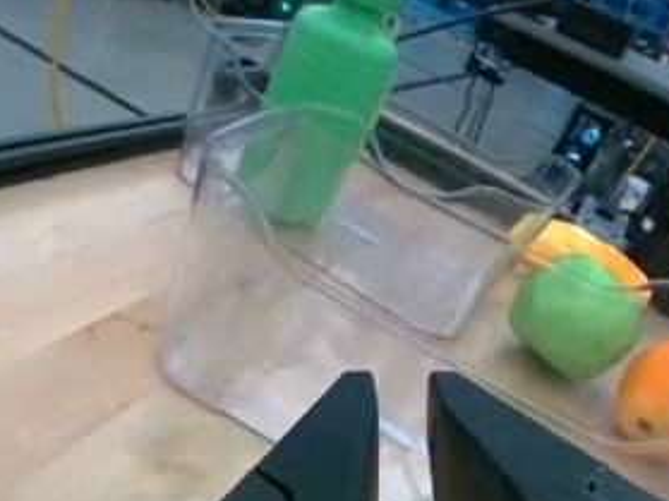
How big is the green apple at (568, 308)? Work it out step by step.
Physical span ~ 7.6 cm
Edge pixels: (530, 274), (623, 357)
Apparent span = sqrt((623 - 530)**2 + (357 - 274)**2) = 125 px
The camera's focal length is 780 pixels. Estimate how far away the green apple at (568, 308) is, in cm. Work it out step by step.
Distance from the camera = focal length * physical span / apparent span = 780 * 7.6 / 125 = 47.4 cm
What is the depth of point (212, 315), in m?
0.336
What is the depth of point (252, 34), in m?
0.563
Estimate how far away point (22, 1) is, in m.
3.328
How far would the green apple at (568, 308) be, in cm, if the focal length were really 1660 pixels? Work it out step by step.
Distance from the camera = focal length * physical span / apparent span = 1660 * 7.6 / 125 = 100.9 cm
